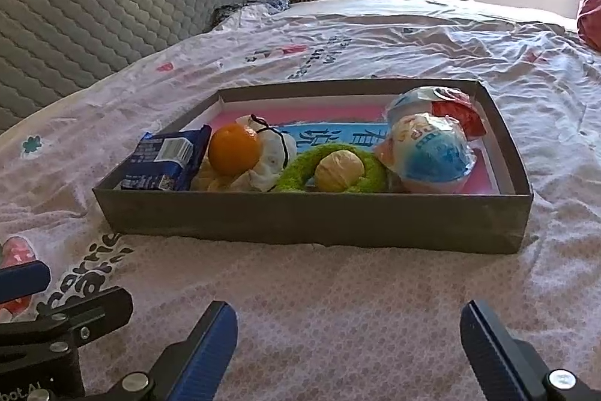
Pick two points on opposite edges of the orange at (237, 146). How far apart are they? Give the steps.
Actual span ≈ 3.9 cm
Edge pixels: (209, 161), (257, 137)
Span in the image = √((257 - 209)² + (161 - 137)²) = 54 px
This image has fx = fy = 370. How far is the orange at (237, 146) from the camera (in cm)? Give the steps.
Depth = focal length · actual span / span in the image = 370 · 3.9 / 54 = 26.7 cm
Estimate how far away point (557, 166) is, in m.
0.266
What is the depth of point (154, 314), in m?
0.171
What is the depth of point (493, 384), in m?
0.083
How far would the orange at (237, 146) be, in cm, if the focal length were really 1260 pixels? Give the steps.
Depth = focal length · actual span / span in the image = 1260 · 3.9 / 54 = 91.0 cm
